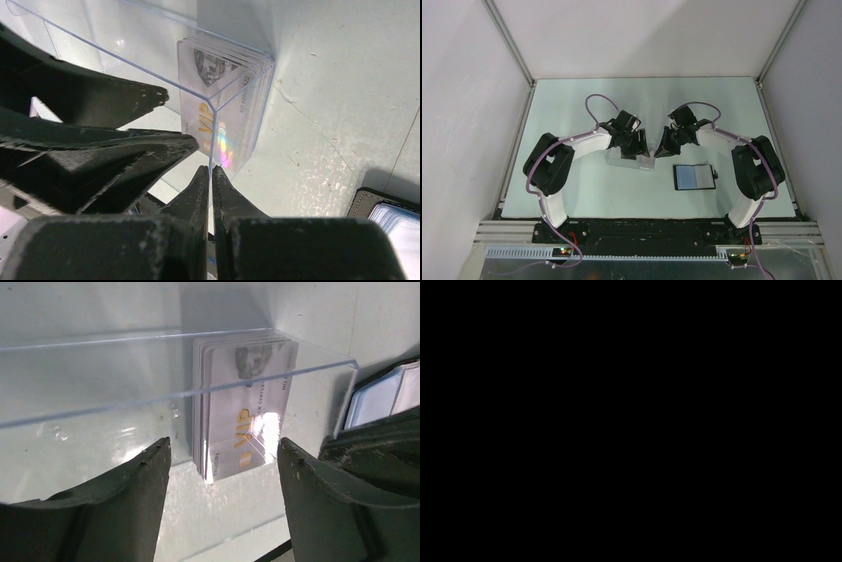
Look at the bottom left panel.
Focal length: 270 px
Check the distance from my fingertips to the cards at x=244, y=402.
2.6cm
